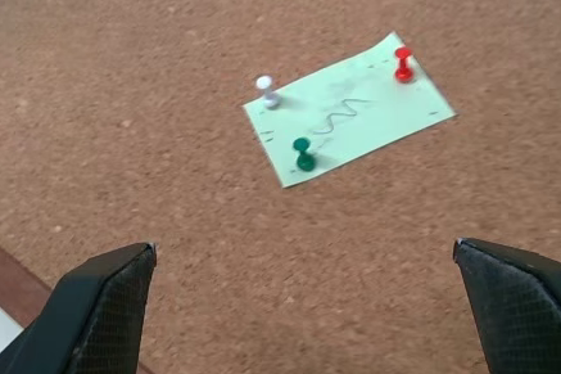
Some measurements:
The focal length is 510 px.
- If only the right half of the picture were blacked out, would the red pushpin near [403, 73] be mostly blacked out too?
= yes
- Someone directly in front of the camera, looking back at it, wants to face the red pushpin near [403, 73]. Should they turn right or left?
= left
